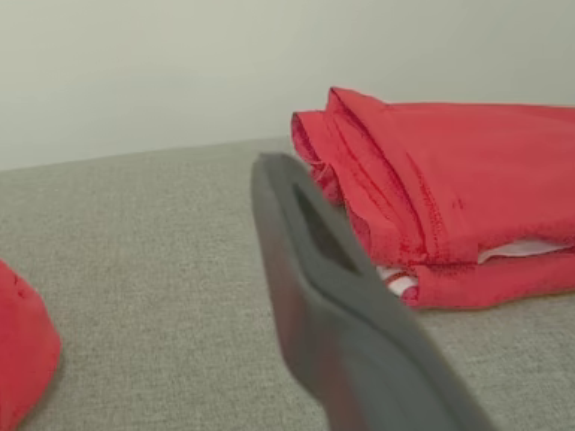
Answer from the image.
**Question:** The spot at (x=557, y=81) to the spot at (x=288, y=403), how far (m)?
**Answer:** Around 0.52 meters.

**Question:** How much distance separates the camera from the spot at (x=557, y=81) (m)?
**Answer:** Roughly 0.70 meters from the viewpoint.

**Question:** For this image, determine the depth of the spot at (x=17, y=123). Measure in m.
**Answer:** 0.61 meters from the camera.

**Question:** Find the distance between the spot at (x=563, y=321) and the camera. Measure in m.
**Answer:** Close to 0.32 meters.

**Question:** Estimate the camera's range to the spot at (x=136, y=194). Measure in m.
**Answer:** It's 0.42 meters away.

**Question:** Of the spot at (x=81, y=388) and the spot at (x=178, y=76), which is a longer way from the camera?
**Answer:** I think the spot at (x=178, y=76).

